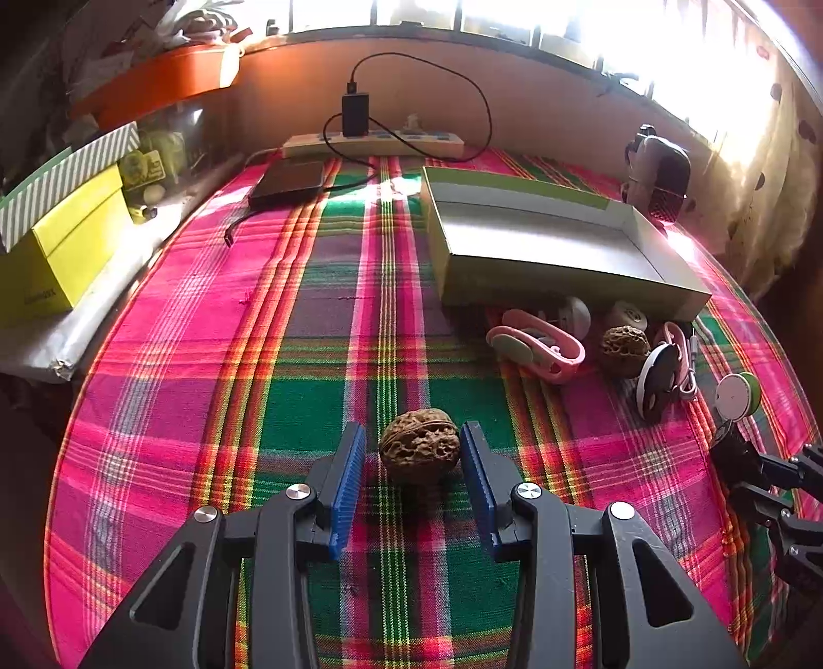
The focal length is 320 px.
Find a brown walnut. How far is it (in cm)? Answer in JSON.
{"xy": [419, 445], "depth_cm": 10.6}
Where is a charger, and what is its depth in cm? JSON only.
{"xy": [355, 115], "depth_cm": 34.5}
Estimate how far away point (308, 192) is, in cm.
25.9
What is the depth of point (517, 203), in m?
0.27
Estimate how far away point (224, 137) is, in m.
0.38
